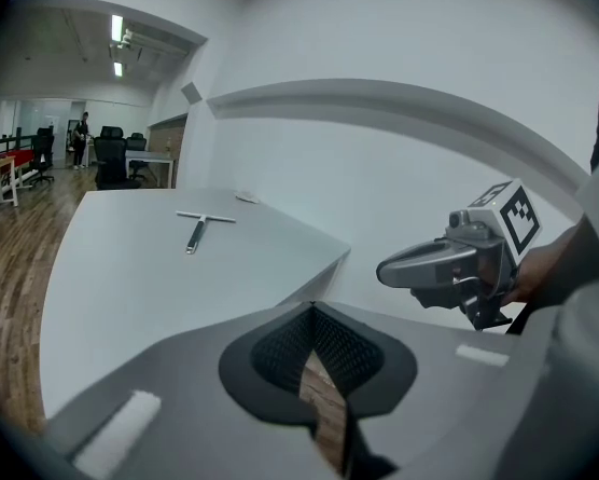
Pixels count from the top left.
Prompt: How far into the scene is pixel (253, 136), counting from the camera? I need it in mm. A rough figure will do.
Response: 1086 millimetres.

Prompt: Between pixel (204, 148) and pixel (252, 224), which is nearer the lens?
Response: Pixel (252, 224).

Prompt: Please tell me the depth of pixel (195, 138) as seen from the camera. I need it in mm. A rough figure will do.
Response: 1312 millimetres.

